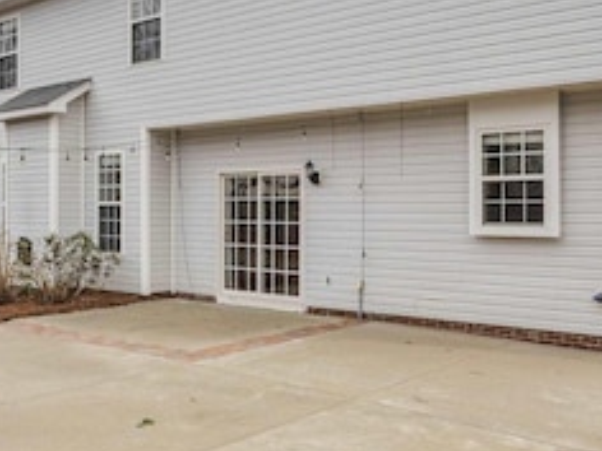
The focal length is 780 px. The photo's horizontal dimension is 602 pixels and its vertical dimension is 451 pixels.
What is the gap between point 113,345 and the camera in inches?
332

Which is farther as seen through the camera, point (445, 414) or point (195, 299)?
point (195, 299)

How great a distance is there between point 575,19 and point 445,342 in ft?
12.0

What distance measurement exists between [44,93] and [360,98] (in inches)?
258

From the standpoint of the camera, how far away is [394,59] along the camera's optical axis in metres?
9.18

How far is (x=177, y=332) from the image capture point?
9234 mm

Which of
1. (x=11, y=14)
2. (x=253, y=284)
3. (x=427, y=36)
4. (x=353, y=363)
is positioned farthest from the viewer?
(x=11, y=14)

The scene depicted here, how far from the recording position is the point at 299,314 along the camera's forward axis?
1079cm

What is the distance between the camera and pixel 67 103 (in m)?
12.6

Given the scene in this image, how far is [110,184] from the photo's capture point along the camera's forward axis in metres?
12.9

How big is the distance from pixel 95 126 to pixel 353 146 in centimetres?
492

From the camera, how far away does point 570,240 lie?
850cm

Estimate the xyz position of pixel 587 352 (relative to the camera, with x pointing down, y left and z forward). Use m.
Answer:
(1.33, -2.98, 8.17)

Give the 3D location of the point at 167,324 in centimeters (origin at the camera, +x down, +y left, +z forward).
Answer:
(125, 170, 978)

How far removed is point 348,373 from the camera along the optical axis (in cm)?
711

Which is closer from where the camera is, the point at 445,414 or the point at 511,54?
the point at 445,414

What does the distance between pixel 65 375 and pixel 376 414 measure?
2902 mm

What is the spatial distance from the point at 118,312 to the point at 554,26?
22.1ft

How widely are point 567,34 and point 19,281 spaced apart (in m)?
8.67

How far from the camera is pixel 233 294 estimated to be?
11.8 metres

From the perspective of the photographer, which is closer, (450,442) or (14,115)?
(450,442)

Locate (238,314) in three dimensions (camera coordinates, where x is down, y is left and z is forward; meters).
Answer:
(1.23, 0.87, 10.69)

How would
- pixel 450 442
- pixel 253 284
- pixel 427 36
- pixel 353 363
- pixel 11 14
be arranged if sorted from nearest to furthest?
1. pixel 450 442
2. pixel 353 363
3. pixel 427 36
4. pixel 253 284
5. pixel 11 14
